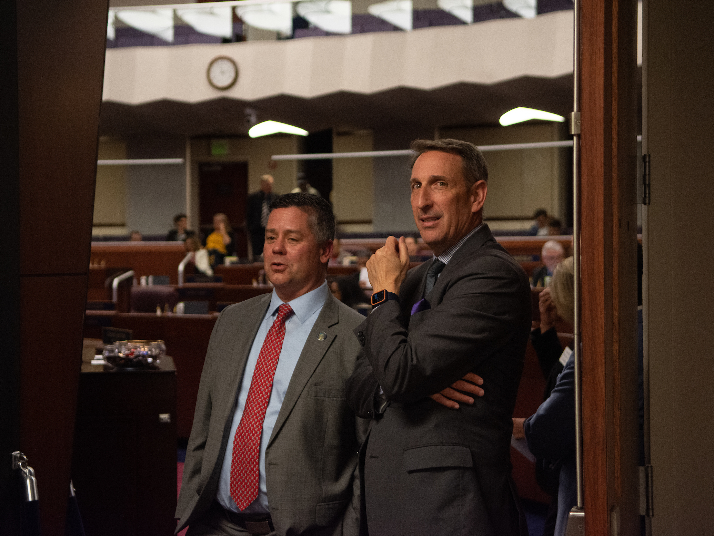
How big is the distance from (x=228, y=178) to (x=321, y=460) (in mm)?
14344

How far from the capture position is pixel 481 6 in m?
10.9

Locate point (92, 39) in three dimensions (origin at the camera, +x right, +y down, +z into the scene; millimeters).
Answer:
(-735, -635, 2017)

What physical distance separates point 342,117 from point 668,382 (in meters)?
12.1

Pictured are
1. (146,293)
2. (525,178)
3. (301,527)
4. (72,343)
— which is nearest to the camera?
(301,527)

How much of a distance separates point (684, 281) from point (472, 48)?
9937mm

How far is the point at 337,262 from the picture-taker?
359 inches

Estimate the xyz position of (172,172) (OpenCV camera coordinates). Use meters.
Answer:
(-3.79, -1.96, 14.97)

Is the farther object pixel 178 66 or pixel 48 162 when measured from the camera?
pixel 178 66

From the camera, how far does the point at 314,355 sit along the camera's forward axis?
1777mm

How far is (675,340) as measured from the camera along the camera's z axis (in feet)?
5.48

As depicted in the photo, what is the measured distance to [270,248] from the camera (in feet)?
6.09

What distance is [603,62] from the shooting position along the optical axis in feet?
4.36

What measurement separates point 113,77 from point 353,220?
5333mm

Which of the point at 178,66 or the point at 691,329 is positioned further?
the point at 178,66

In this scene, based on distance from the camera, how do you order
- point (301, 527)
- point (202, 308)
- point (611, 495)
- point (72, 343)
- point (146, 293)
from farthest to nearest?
1. point (146, 293)
2. point (202, 308)
3. point (72, 343)
4. point (301, 527)
5. point (611, 495)

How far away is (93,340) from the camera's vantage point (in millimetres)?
3735

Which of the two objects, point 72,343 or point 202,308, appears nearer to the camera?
point 72,343

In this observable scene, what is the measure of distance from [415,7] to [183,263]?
548 cm

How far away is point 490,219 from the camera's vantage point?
13704mm

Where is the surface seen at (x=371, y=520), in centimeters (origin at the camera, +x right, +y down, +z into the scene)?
(3, 52, 152)

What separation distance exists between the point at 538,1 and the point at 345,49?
302 centimetres

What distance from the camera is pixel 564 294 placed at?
7.15 feet
